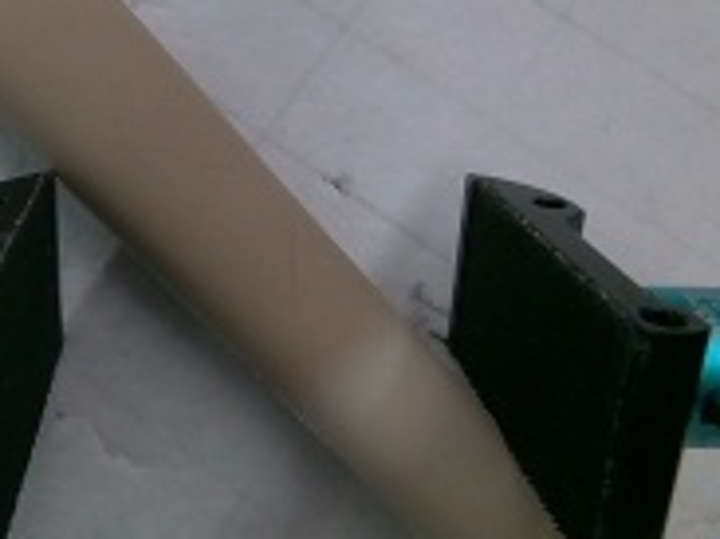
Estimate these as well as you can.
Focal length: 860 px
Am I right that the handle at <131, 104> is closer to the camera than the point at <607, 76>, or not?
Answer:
yes
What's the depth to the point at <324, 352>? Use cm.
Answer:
Around 8.7 centimeters.
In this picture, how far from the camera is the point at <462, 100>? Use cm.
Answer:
Around 12.1 centimeters.
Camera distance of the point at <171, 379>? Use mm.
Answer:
It's about 105 millimeters away.
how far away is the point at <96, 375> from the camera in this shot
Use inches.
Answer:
Somewhere near 4.1 inches.
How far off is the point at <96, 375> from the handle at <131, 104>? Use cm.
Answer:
Roughly 3.6 centimeters in a straight line.
